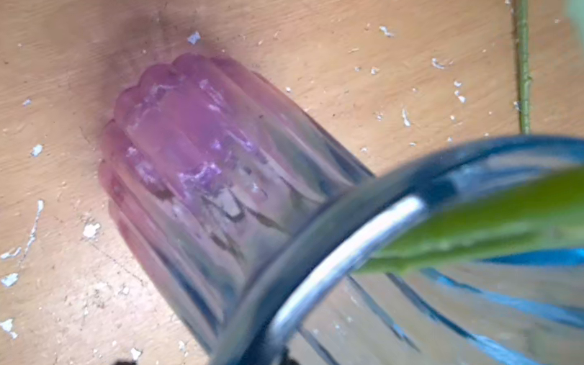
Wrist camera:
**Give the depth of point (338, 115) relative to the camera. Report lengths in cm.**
around 31.4cm

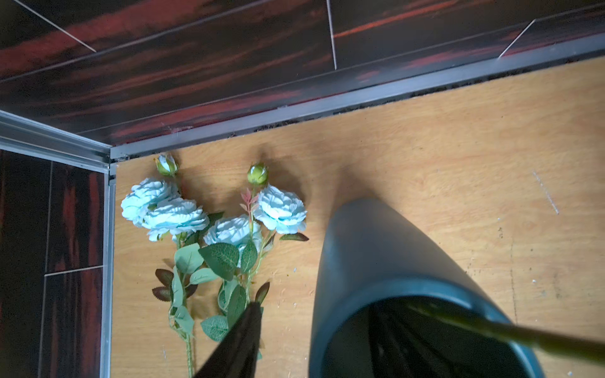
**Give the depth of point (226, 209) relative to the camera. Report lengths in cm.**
around 31.3cm

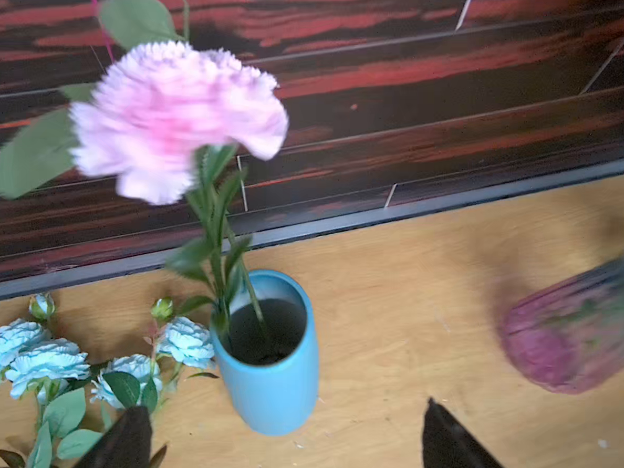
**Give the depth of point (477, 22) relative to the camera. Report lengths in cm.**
around 34.0cm

